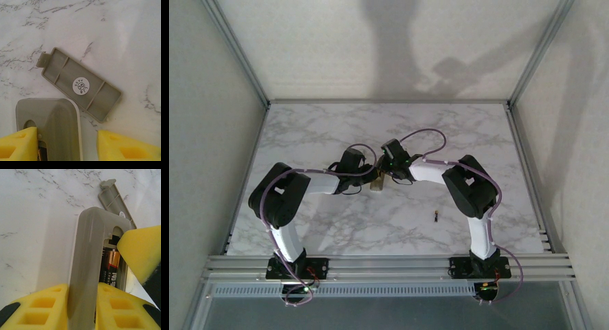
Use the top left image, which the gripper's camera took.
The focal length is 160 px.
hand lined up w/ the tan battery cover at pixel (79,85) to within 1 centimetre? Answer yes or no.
no

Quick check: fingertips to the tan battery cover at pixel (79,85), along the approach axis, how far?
19 millimetres

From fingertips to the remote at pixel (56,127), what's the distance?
11 millimetres

